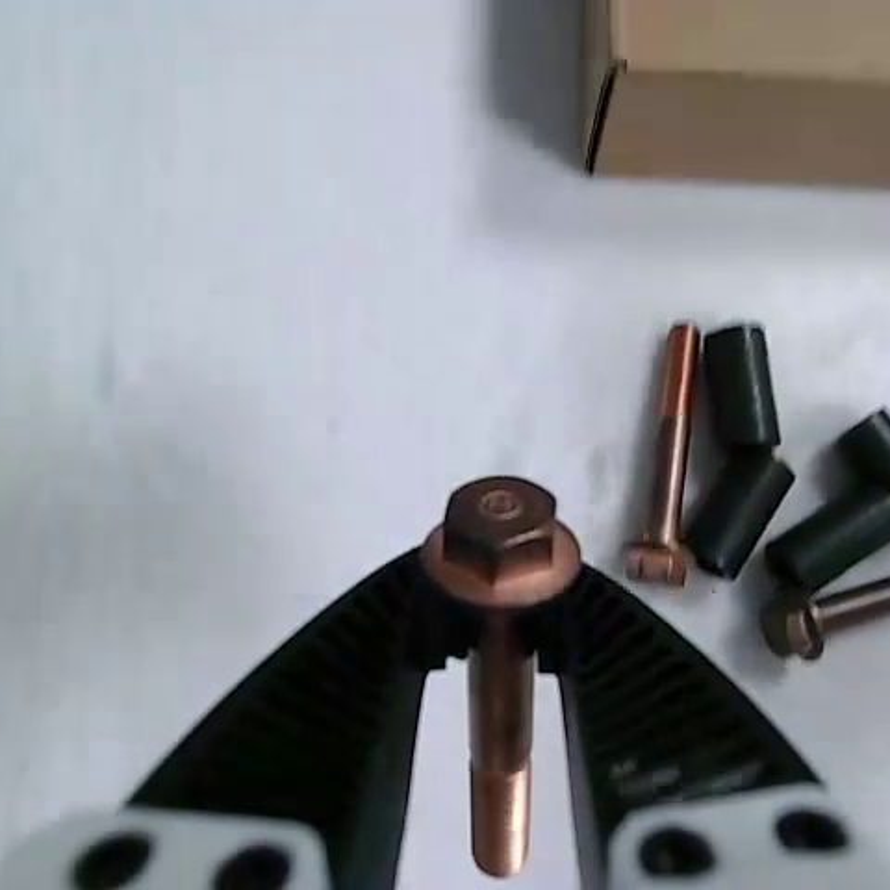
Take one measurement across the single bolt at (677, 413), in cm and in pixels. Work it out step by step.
Physical size ≈ 7.6 cm
Endpoints: (654, 580), (690, 323)
Size in the image = √((690 - 654)² + (580 - 323)²) = 260 px
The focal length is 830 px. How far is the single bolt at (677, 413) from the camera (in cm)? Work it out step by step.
Depth = focal length × physical size / size in the image = 830 × 7.6 / 260 = 24.3 cm
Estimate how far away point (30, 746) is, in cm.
21.4
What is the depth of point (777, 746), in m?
0.09
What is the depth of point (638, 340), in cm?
25.1
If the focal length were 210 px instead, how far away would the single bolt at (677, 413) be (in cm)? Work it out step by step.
Depth = focal length × physical size / size in the image = 210 × 7.6 / 260 = 6.1 cm
